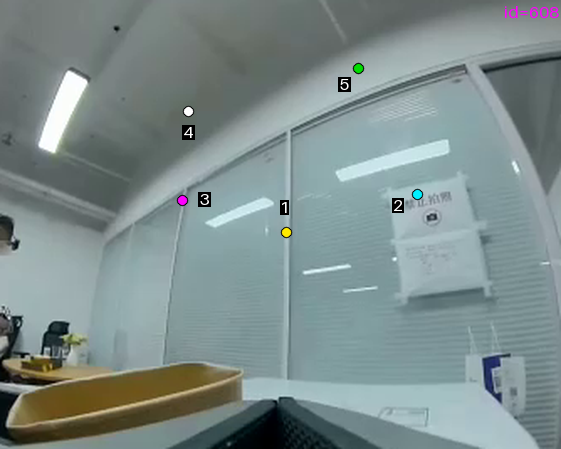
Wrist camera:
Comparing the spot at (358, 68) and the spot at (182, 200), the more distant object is the spot at (182, 200).
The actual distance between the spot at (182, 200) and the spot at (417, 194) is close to 185 cm.
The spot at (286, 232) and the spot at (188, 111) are 236 cm apart.
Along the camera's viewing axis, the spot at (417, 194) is 100 cm out.
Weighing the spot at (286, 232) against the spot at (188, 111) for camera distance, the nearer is the spot at (286, 232).
